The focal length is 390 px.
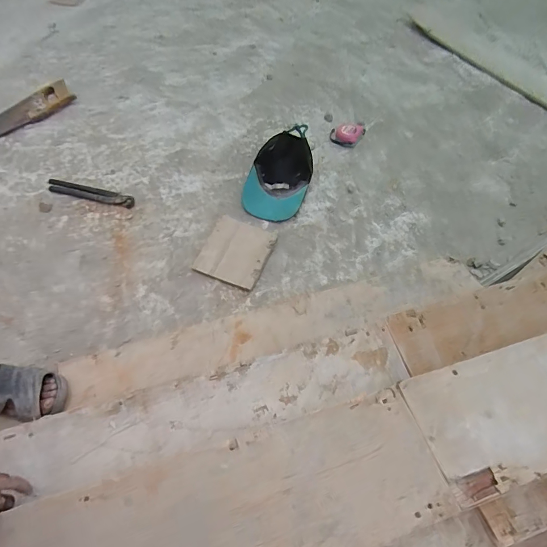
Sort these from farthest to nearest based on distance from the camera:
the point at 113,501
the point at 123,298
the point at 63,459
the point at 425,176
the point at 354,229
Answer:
the point at 425,176
the point at 354,229
the point at 123,298
the point at 63,459
the point at 113,501

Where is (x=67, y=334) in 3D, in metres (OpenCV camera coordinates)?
(-0.497, 0.147, 0.949)

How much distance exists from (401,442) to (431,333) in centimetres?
21.2

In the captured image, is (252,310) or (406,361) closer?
(406,361)

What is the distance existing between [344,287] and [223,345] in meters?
0.340

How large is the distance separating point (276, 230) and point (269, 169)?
0.658 ft

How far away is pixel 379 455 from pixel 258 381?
0.682 feet

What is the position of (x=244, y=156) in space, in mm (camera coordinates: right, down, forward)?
(-95, -388, 1305)

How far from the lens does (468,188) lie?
1.272m

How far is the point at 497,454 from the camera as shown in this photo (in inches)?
20.65

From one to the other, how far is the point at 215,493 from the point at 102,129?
1.267 m

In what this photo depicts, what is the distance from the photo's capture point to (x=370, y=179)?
4.151 feet

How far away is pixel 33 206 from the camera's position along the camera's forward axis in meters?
1.153

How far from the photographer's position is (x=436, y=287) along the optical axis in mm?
989

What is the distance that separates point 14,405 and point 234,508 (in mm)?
572

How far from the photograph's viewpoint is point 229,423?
0.601 meters

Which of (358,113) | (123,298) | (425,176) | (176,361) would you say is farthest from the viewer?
(358,113)

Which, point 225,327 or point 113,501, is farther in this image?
point 225,327

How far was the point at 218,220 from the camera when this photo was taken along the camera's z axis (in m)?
1.136

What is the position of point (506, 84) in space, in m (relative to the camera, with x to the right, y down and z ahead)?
(0.957, -0.778, 1.619)

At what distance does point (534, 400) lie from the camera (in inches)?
22.34

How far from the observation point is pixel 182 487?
1.645 feet

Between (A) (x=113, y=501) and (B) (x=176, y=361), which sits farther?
(B) (x=176, y=361)
